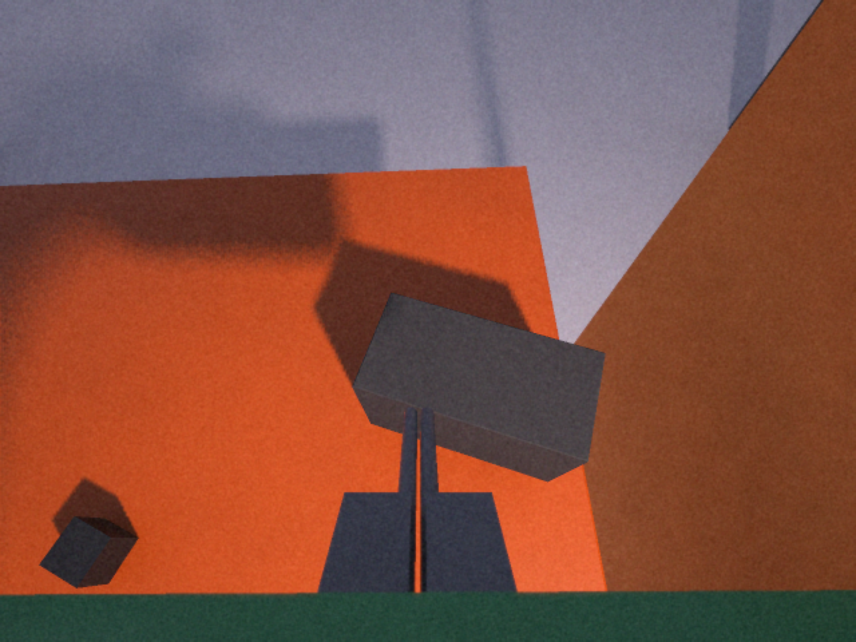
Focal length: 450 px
In image space, the end effector points at the block near (88, 551) after moving down.
The lateral and vertical move bringing the gripper in line with pixel (412, 250) is 1 cm to the left and 4 cm up.
Depth-wise, along the approach, the block near (88, 551) lies in front of the fingers by 9 cm.
The box near (483, 387) lies ahead of the gripper tips, along the gripper axis, by 9 cm.
Lining up the fingers on pixel (151, 559) means moving them 17 cm to the left and 15 cm down.
